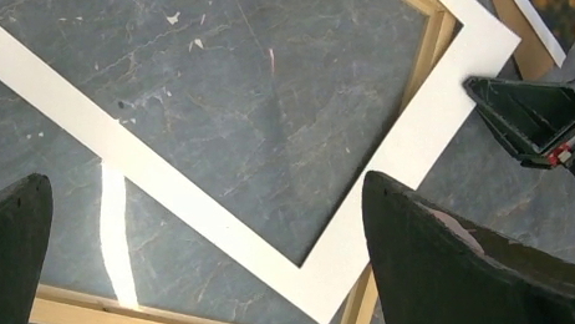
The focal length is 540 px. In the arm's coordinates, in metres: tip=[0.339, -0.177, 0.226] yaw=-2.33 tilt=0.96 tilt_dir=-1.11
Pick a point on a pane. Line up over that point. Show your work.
Pane: pixel (230, 41)
Going straight down, the gripper lands at: (60, 149)
Offset right in the picture ≈ 0.121 m
Offset up in the picture ≈ 0.074 m
Picture right, in the arm's axes = (cos(yaw), sin(yaw)) = (cos(-2.33), sin(-2.33)) = (-0.688, -0.725)
Picture up, in the arm's axes = (-sin(yaw), cos(yaw)) = (0.725, -0.688)
Move = offset right × picture right + offset up × picture up = 0.121 × (-0.688, -0.725) + 0.074 × (0.725, -0.688) = (-0.030, -0.139) m
New position = tip + move = (0.339, -0.177) + (-0.030, -0.139) = (0.309, -0.316) m
Distance to move = √((-0.030)² + (-0.139)²) = 0.142 m
Lined up already (within 0.02 m)? 0.142 ≥ 0.02, so no
